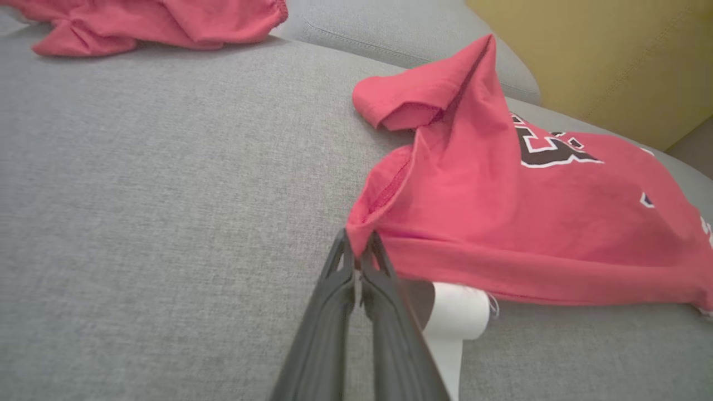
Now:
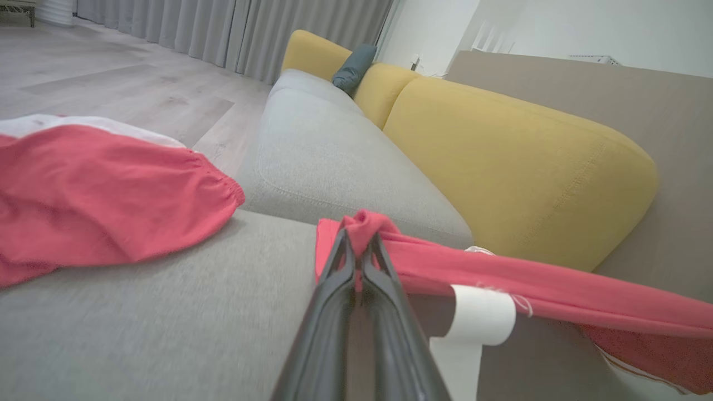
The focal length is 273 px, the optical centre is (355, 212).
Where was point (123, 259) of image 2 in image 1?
[186, 40]
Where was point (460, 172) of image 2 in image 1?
[537, 21]
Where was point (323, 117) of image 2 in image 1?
out of view
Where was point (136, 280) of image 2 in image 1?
[199, 59]
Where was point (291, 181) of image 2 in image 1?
[336, 22]
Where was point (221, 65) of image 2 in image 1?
out of view
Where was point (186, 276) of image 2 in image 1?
[241, 62]
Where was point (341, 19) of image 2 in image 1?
out of view
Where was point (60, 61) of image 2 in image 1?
out of view
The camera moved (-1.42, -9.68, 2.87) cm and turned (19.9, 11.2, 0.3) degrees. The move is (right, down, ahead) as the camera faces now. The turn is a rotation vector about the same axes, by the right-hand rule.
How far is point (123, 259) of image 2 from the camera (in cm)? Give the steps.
Same point in image 1: (186, 40)
Lens distortion: too large to triangulate
Depth: about 19.1 cm
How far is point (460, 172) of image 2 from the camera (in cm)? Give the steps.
Same point in image 1: (537, 21)
Lens distortion: too large to triangulate
Depth: about 84.4 cm
